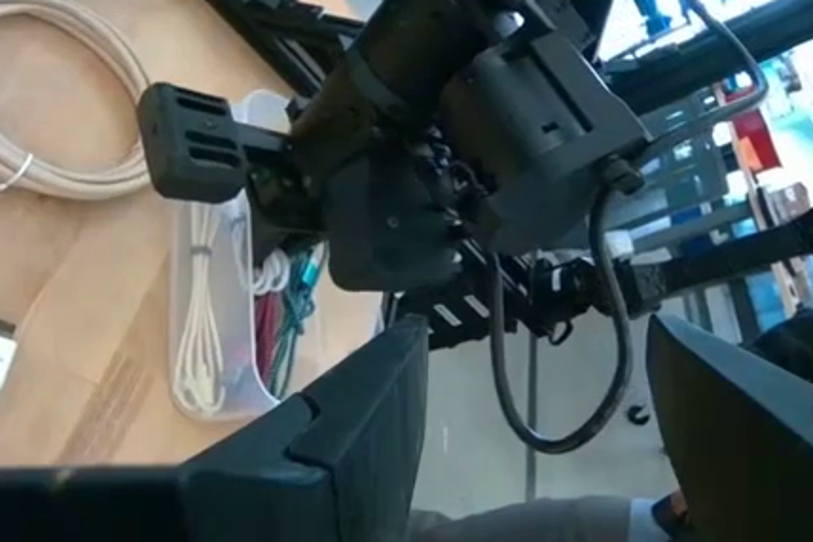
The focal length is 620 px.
**lateral/vertical alignment correction for the cream coil at 10,91
Answer in centimetres.**
Left by 25.9 cm and up by 1.3 cm

**How far ahead of the fingertips is the cream coil at 10,91, measured along the gripper's pointing direction (centimetres)?**
Roughly 23.0 cm

